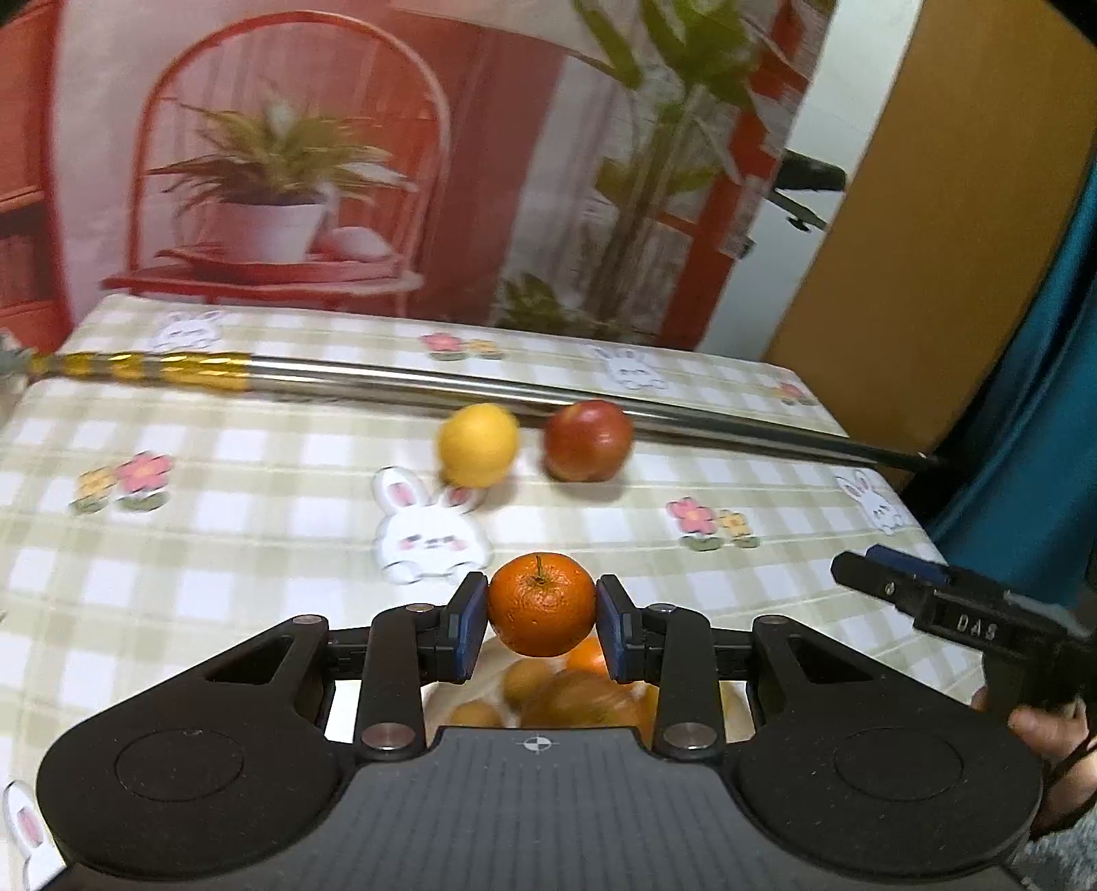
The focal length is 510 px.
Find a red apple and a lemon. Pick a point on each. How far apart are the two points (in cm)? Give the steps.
Red apple: at (588, 437), depth ~ 35.9 cm
Lemon: at (478, 441), depth ~ 32.5 cm
Difference in the image plane ~ 7.4 cm
Depth difference = 35.9 - 32.5 = 3.4 cm
Distance = sqrt(difference in the image plane**2 + depth difference**2) = sqrt(7.4**2 + 3.4**2) = 8.1 cm
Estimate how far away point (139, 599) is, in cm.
21.6
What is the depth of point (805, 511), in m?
0.443
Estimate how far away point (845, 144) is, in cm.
92.5
